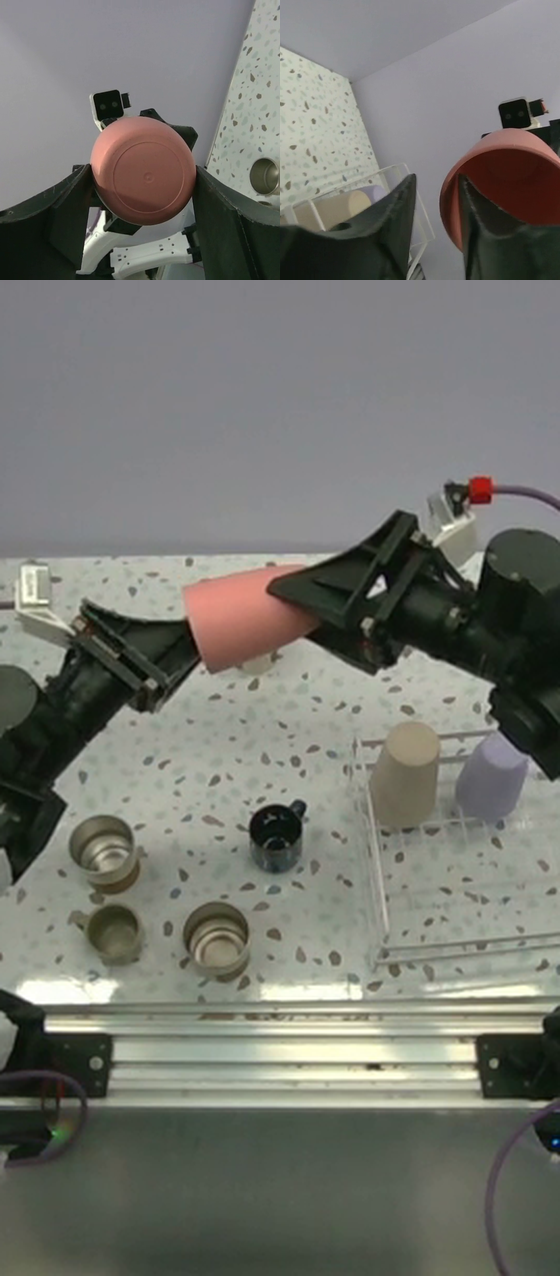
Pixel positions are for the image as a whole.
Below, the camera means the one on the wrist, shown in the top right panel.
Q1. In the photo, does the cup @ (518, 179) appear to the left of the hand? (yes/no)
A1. no

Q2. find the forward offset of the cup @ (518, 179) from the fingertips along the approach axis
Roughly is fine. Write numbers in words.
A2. four centimetres

